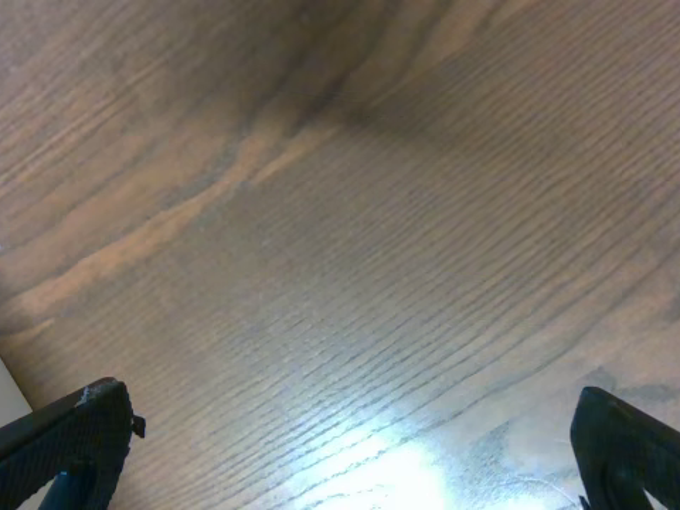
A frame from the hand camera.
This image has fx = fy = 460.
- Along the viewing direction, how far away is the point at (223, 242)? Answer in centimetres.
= 25.3
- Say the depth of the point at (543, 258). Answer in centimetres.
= 23.7
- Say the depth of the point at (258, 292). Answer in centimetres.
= 25.3
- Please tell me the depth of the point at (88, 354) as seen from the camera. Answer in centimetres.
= 26.4
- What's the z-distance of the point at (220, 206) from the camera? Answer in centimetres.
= 25.2
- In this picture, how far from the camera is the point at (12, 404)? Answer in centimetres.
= 25.7
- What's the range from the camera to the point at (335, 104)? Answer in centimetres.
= 24.4
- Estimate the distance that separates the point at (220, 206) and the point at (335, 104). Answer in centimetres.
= 8.3
